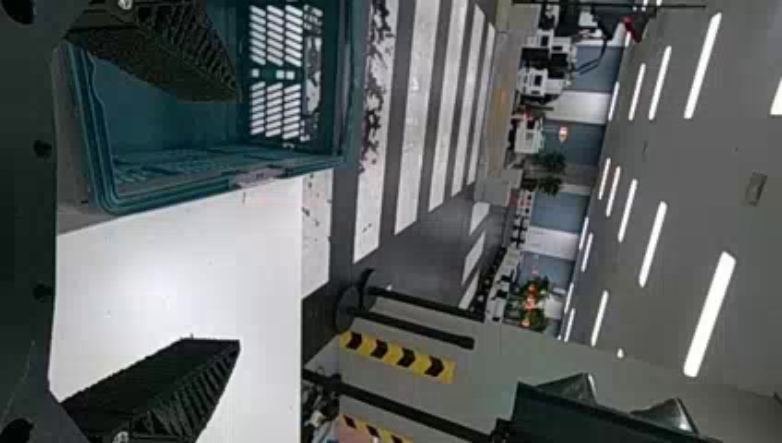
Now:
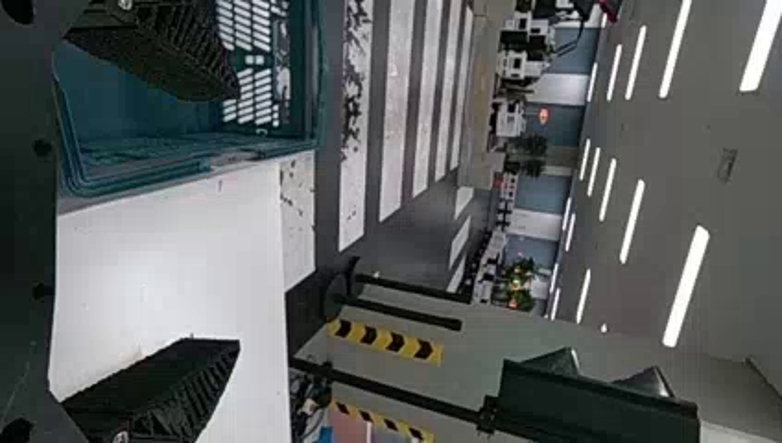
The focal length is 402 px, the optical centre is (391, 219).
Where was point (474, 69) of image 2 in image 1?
[495, 85]
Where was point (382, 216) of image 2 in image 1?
[397, 229]
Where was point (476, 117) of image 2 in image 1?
[495, 133]
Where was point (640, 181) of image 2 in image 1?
[662, 203]
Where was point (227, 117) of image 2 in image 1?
[255, 130]
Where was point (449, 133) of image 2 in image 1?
[467, 148]
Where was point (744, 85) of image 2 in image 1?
[774, 109]
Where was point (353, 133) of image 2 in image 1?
[372, 146]
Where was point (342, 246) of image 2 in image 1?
[356, 257]
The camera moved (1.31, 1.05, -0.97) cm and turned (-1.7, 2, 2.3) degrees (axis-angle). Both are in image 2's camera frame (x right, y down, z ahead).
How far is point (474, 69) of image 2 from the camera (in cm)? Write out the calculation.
Match in image 1: (495, 85)
Lens distortion: small
Without the rotation = (495, 85) rotated by (1.7, -2, -2.3) degrees = (475, 69)
Shift in x = 475 - 474 = 1 px, too small to triangulate
Depth by eye ~ 634.7 cm
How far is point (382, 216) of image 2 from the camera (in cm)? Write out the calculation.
Match in image 1: (397, 229)
Lens distortion: small
Without the rotation = (397, 229) rotated by (1.7, -2, -2.3) degrees = (383, 217)
Shift in x = 383 - 382 = 1 px, too small to triangulate
Depth by eye ~ 345.6 cm
